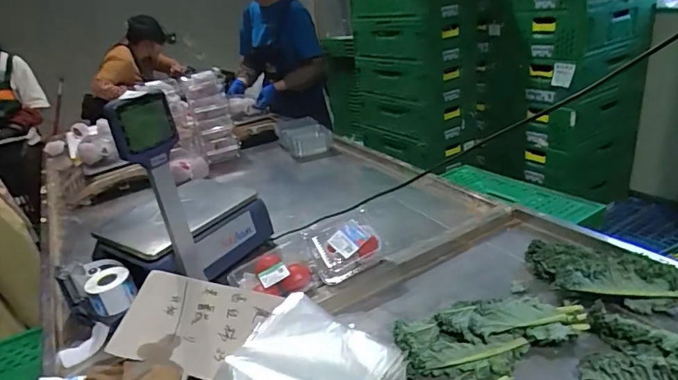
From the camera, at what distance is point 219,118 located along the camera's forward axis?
178.8 centimetres

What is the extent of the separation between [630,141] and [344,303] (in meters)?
1.860

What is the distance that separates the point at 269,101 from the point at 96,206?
0.825 m

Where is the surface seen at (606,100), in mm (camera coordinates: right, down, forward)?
(1173, -394, 2005)

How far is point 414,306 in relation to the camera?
3.041 ft

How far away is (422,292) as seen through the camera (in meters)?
0.956

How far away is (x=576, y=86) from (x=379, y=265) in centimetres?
142.7

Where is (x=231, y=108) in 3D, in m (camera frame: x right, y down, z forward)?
(-0.469, -0.357, 2.002)

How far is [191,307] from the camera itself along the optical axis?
0.883m

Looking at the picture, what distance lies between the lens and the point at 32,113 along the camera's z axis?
2.185 meters

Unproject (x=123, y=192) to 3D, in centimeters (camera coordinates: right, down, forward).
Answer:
(-75.3, 0.8, 159.8)

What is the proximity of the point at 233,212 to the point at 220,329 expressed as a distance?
0.327 meters

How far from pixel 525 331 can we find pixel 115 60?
249.2 cm

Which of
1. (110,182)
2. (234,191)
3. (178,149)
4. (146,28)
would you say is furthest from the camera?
(146,28)

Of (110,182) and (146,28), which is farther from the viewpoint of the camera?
(146,28)

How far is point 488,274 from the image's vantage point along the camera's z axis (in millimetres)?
979

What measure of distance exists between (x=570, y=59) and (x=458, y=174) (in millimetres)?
733

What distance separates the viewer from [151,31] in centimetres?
258.9

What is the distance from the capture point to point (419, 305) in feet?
3.039

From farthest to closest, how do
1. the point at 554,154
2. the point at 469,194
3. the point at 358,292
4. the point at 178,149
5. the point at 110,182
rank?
the point at 554,154 → the point at 178,149 → the point at 110,182 → the point at 469,194 → the point at 358,292

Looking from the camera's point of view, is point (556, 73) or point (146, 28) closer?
point (556, 73)

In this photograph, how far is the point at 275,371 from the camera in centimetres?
78.4

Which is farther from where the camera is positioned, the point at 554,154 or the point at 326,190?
the point at 554,154
